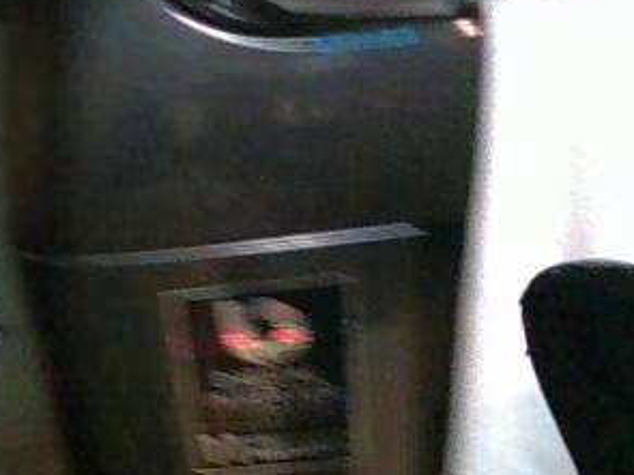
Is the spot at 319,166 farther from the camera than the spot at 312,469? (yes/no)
no
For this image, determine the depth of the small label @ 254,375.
approximately 9.1 inches
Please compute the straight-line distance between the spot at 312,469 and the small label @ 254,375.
approximately 1.4 inches
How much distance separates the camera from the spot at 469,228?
approximately 8.8 inches
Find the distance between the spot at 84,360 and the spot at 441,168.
approximately 4.1 inches
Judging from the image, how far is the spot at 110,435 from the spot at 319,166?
approximately 3.7 inches
